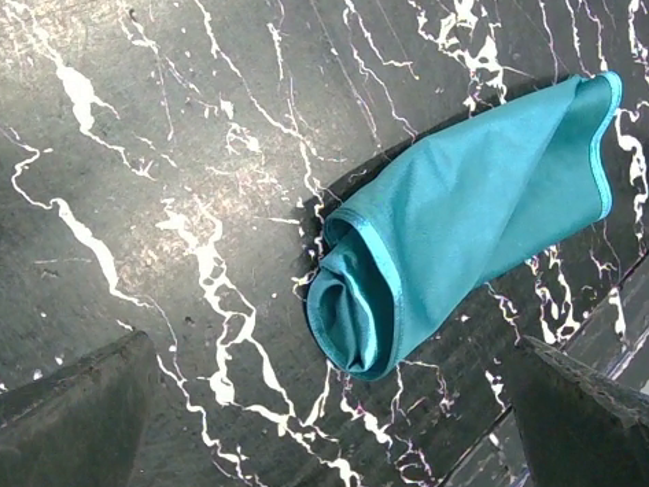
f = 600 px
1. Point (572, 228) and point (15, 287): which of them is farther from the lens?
point (572, 228)
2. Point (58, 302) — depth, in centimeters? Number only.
27.1
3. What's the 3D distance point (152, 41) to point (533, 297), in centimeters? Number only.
32.0
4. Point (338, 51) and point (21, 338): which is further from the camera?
point (338, 51)
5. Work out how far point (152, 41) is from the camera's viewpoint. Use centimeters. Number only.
27.5
